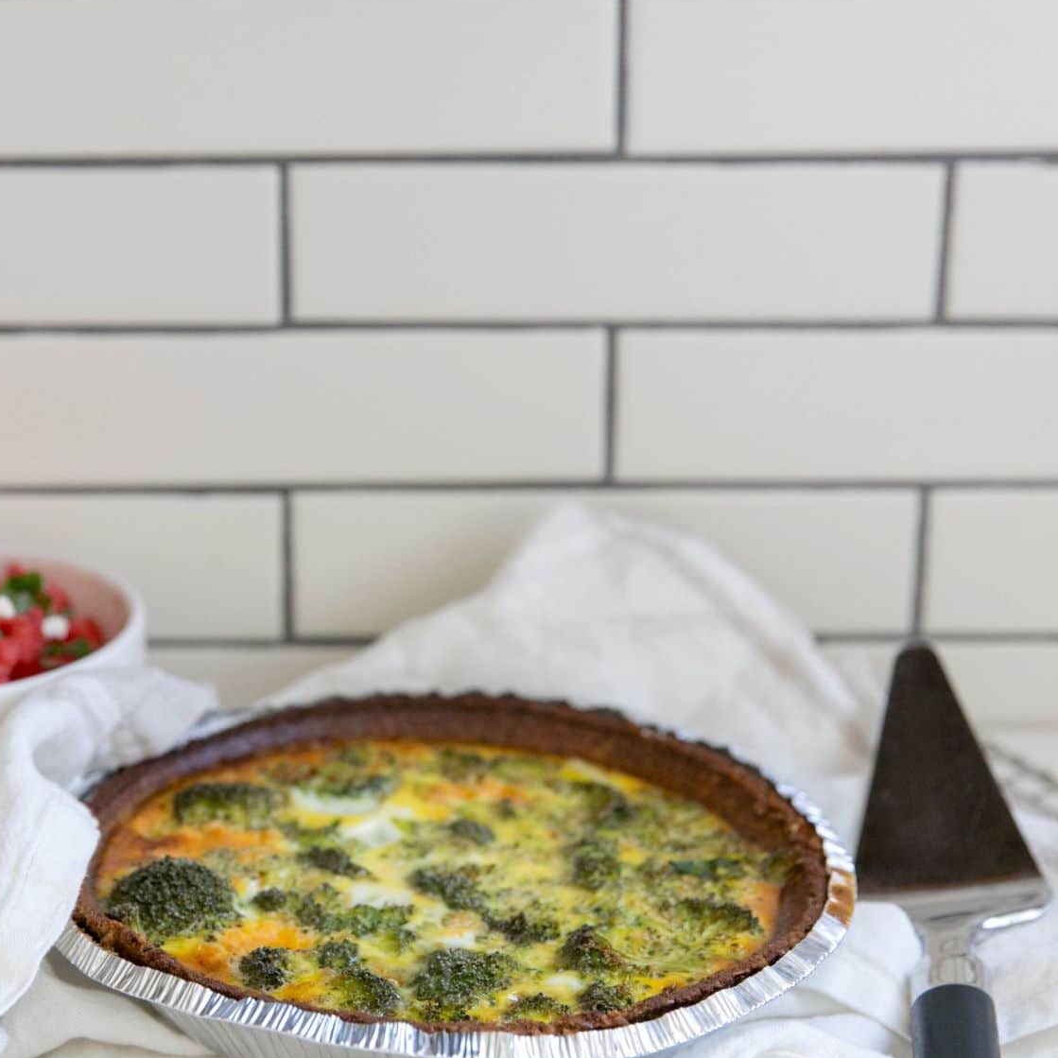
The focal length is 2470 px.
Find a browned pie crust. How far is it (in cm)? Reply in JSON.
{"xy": [522, 734], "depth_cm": 80.5}
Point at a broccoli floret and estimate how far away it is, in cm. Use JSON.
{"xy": [172, 899], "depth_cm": 69.8}
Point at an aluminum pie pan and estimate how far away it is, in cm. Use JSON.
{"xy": [457, 1053], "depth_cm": 62.3}
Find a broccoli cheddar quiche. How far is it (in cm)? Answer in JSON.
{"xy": [455, 862], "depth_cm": 73.8}
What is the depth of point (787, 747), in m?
0.846
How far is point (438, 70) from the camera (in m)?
0.818
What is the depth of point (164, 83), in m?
0.820
